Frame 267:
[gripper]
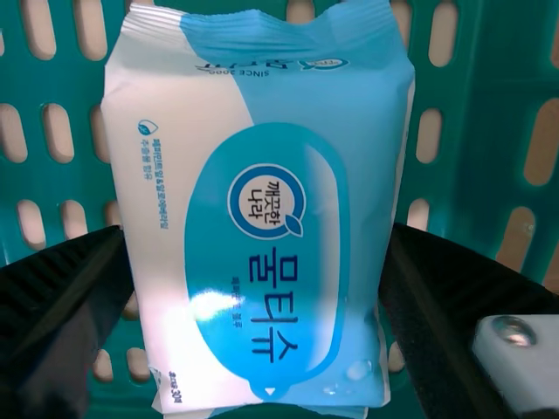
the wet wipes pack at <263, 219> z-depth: 3.4 inches.
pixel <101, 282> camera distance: 3.6 inches.
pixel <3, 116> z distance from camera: 5.0 inches.
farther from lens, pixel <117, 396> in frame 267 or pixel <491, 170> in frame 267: Pixel <117, 396> in frame 267.
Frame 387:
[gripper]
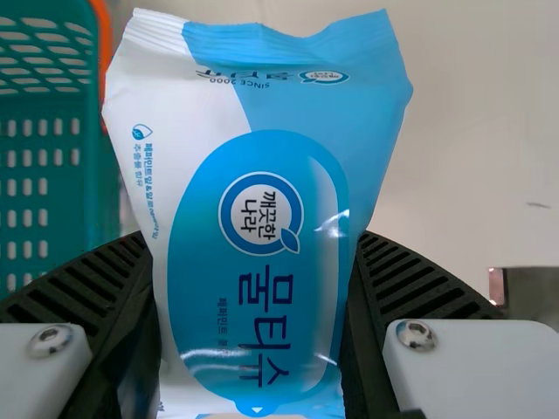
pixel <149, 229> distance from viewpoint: 3.5 inches.
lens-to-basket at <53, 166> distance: 16.0 inches.
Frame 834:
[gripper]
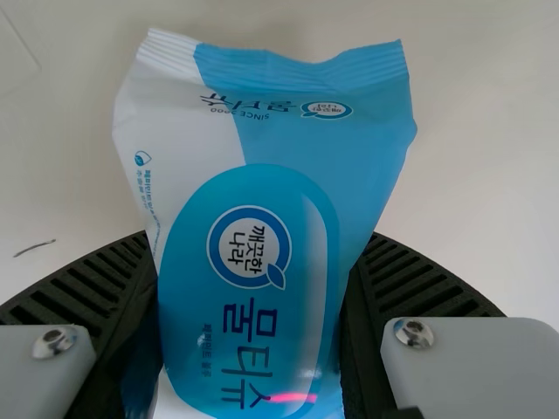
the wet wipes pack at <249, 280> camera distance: 3.4 inches.
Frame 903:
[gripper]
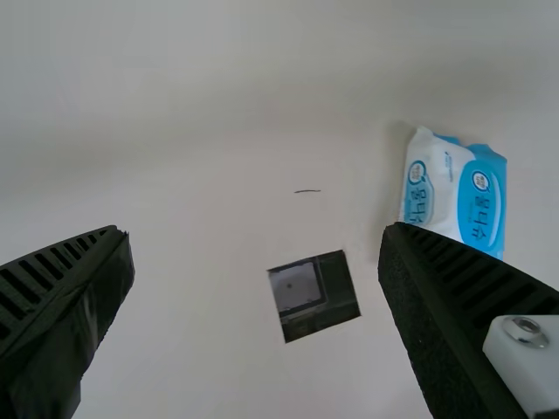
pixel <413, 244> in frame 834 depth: 6.7 inches.
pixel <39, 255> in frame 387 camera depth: 15.7 inches.
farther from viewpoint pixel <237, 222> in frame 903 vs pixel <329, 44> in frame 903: Pixel <329, 44> in frame 903.
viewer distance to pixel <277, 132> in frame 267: 3.2 inches.
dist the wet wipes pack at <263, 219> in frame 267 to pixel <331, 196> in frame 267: 0.7 inches.
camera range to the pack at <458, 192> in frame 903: 10.6 inches.
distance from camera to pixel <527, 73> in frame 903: 15.0 inches.
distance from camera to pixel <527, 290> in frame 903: 3.0 inches.
